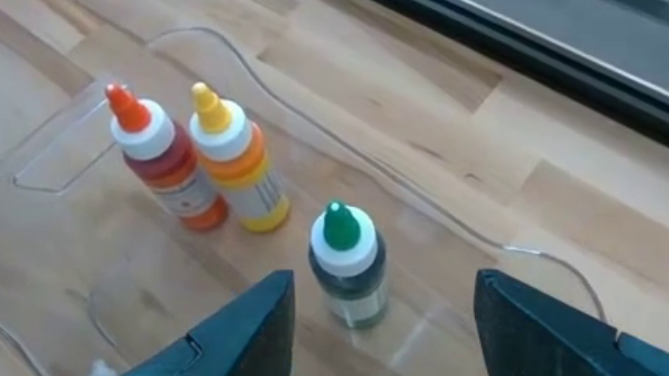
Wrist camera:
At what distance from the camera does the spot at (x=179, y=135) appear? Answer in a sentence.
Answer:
In this image, the depth of the spot at (x=179, y=135) is roughly 10.4 inches.
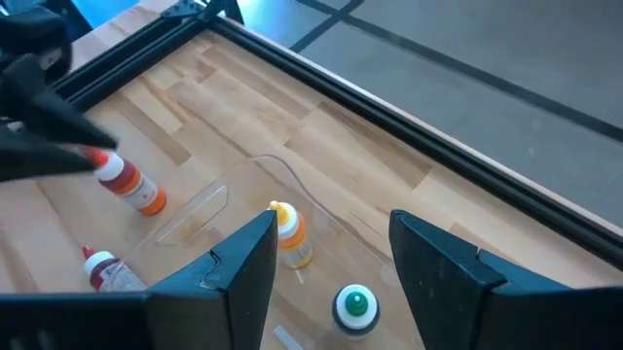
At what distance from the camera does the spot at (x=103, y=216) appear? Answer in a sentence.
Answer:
In this image, the depth of the spot at (x=103, y=216) is roughly 15.1 inches.
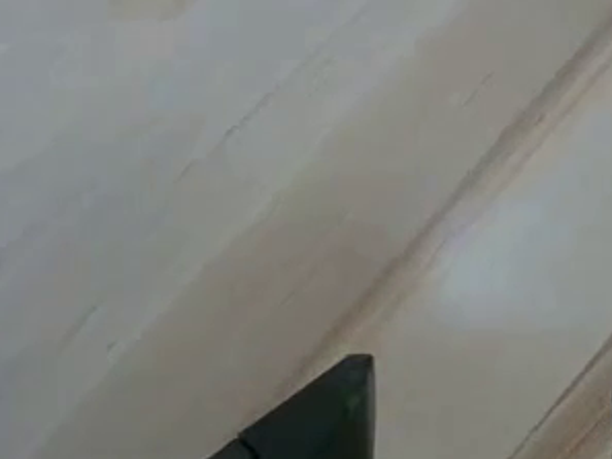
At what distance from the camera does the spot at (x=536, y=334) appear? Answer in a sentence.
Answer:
In this image, the depth of the spot at (x=536, y=334) is roughly 6.4 inches.
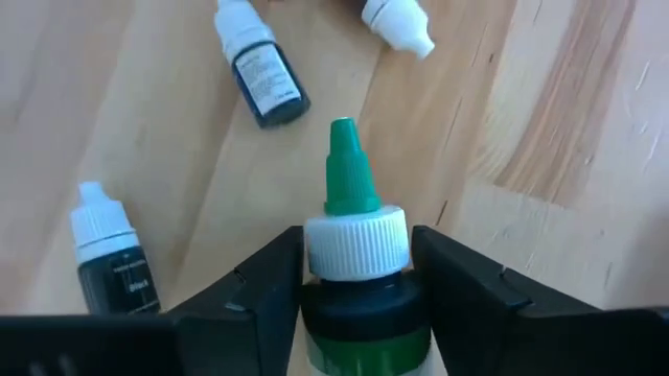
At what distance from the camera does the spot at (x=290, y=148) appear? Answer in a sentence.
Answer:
In this image, the depth of the spot at (x=290, y=148) is roughly 4.8 inches.
